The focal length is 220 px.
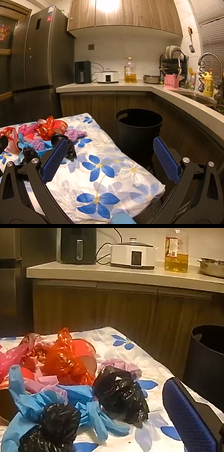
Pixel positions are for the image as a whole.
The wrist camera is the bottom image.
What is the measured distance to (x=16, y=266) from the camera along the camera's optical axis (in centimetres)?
86.4

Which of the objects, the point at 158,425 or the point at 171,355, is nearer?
the point at 158,425

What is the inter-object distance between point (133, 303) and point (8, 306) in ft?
1.899

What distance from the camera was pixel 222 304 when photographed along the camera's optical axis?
102.1 cm

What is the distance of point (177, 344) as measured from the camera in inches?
43.74

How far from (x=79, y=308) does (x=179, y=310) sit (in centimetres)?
48.9

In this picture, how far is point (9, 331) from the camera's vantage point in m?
0.967

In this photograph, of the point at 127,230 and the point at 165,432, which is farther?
the point at 127,230

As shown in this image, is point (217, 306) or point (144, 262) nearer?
point (217, 306)

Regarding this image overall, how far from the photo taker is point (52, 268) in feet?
3.206

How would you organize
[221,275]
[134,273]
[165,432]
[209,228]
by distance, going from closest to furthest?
[165,432]
[134,273]
[221,275]
[209,228]

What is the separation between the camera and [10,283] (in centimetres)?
87.4

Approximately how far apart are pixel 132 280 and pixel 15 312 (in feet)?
1.813

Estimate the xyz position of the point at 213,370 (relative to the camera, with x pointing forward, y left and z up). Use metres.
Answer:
(0.450, -0.225, -0.068)

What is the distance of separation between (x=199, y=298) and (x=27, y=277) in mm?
839

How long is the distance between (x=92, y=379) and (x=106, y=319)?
0.710m

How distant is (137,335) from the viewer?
3.594 feet

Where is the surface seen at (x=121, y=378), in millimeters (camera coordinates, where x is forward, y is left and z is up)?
(323, -14, -56)

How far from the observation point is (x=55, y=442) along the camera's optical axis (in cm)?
22.8

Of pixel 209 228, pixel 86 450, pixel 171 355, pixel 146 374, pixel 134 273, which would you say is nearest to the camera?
pixel 86 450

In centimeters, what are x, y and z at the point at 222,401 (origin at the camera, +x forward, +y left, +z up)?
(45.7, -25.9, -14.4)

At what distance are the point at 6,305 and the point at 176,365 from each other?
90.7 centimetres

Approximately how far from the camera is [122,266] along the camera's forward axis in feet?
3.965
